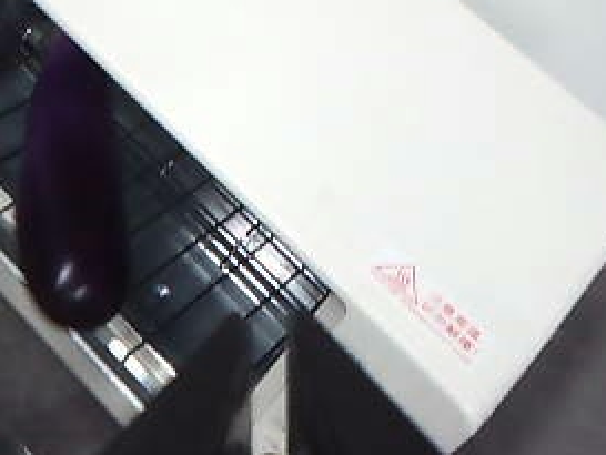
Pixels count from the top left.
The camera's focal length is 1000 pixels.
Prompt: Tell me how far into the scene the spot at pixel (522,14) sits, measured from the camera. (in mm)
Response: 789 mm

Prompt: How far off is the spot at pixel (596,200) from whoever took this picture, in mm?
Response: 470 mm

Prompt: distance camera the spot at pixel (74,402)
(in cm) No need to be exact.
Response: 54 cm

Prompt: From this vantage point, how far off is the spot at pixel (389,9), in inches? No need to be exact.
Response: 19 in

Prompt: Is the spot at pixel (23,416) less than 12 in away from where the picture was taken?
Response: nope

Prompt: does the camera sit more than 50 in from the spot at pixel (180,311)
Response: nope

